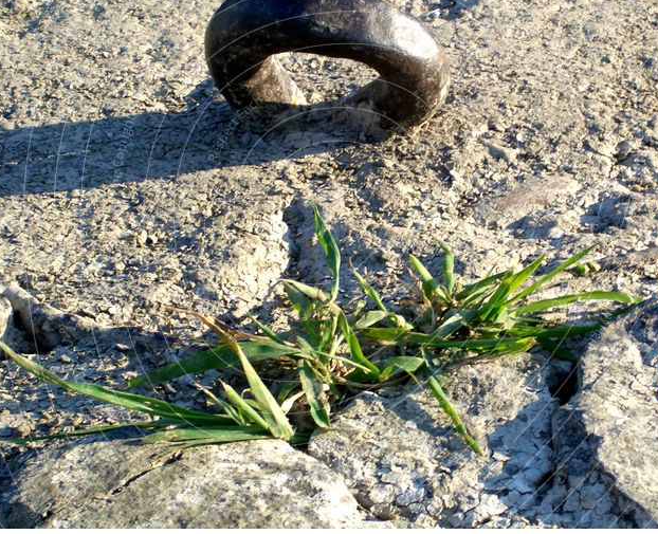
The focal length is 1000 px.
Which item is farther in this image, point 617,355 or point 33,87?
point 33,87

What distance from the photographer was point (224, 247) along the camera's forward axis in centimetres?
266

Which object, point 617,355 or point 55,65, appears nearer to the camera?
point 617,355

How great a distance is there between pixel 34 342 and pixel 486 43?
6.08 ft

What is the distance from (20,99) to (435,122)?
1428mm

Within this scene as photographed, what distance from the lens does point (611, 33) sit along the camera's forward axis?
338 centimetres

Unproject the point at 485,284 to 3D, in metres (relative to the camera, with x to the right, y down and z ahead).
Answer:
(0.37, 0.04, 2.34)

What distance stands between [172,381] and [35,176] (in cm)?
106

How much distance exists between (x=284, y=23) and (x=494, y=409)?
1267 millimetres

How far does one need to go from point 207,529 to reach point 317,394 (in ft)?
1.43

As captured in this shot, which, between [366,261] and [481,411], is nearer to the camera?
[481,411]

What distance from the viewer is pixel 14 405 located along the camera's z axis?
2285mm

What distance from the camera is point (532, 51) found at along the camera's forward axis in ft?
11.0

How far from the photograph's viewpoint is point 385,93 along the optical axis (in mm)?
2985

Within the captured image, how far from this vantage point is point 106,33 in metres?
3.70

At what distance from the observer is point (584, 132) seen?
2.97m

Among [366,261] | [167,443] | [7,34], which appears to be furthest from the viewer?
[7,34]

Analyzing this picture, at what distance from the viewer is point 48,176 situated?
3.05 m

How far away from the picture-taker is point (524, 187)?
2.79 meters

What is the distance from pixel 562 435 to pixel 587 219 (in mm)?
819

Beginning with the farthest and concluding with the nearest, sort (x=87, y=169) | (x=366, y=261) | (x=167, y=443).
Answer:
(x=87, y=169) → (x=366, y=261) → (x=167, y=443)

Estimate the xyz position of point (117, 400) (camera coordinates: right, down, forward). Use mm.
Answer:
(-446, 281, 2120)

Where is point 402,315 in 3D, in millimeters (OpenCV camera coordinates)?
(176, 116, 2389)
